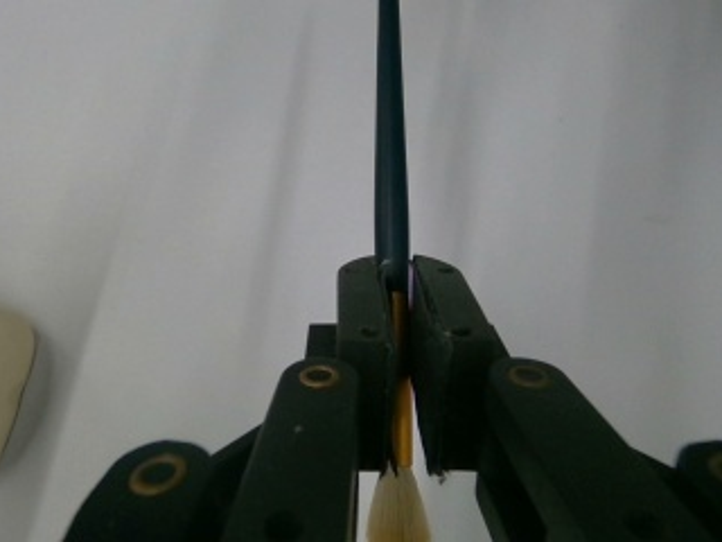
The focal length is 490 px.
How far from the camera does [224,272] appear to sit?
209mm

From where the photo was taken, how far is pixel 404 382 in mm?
91

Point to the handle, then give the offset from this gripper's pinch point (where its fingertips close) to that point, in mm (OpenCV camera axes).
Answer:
(391, 136), offset (0, -35, -15)

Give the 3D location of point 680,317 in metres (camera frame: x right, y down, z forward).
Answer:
(0.116, 0.017, 0.181)

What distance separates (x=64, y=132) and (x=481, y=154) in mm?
199

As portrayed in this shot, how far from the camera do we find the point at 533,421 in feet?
0.20

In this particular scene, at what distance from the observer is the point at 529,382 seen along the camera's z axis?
0.07 m

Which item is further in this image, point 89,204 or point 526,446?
point 89,204

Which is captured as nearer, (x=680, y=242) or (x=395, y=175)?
(x=395, y=175)

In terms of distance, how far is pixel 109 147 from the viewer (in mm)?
230

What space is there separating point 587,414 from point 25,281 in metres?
0.24

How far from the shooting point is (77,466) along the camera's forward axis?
20.2cm

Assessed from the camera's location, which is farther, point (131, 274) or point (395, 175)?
point (131, 274)

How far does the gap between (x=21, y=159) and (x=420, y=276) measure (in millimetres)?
236

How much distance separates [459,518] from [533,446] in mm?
141

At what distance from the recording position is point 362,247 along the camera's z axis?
0.666ft

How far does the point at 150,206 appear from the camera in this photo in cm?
22.0

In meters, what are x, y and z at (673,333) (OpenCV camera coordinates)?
(0.113, 0.023, 0.180)
